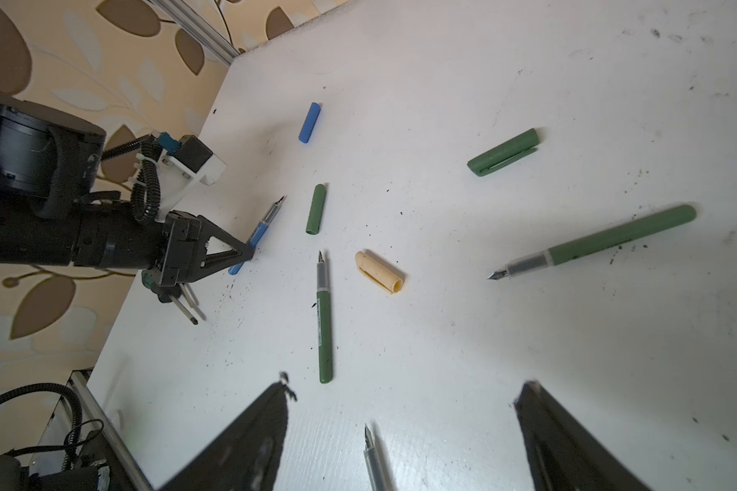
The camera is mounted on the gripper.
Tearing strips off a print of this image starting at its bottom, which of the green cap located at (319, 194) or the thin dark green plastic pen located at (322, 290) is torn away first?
The thin dark green plastic pen.
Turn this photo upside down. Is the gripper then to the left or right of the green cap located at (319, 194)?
Left.
